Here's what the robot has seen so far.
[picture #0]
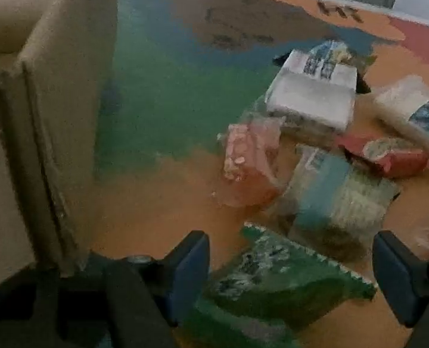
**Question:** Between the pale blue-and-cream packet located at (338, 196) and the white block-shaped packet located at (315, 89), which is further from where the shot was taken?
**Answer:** the white block-shaped packet

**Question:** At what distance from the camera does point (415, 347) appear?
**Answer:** 6.4cm

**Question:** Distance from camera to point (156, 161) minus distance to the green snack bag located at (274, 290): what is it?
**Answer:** 8.5cm

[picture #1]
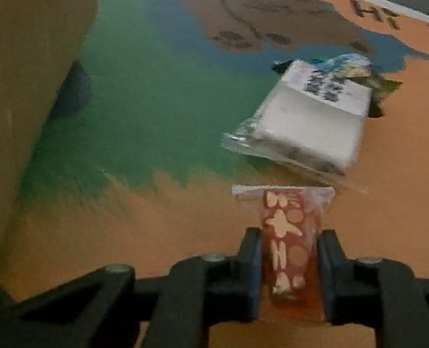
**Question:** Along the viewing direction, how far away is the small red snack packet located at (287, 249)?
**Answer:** 13.2cm

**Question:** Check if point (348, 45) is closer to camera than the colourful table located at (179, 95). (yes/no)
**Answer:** no

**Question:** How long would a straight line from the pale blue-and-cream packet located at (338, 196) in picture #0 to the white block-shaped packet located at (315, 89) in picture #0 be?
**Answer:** 8.8cm

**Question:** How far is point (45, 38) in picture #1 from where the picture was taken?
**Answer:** 15.8cm

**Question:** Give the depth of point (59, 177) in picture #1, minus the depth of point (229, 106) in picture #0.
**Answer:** -8.8cm

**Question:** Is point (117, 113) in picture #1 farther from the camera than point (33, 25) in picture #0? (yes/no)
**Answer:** no

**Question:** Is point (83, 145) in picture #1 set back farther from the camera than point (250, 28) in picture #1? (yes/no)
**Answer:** no

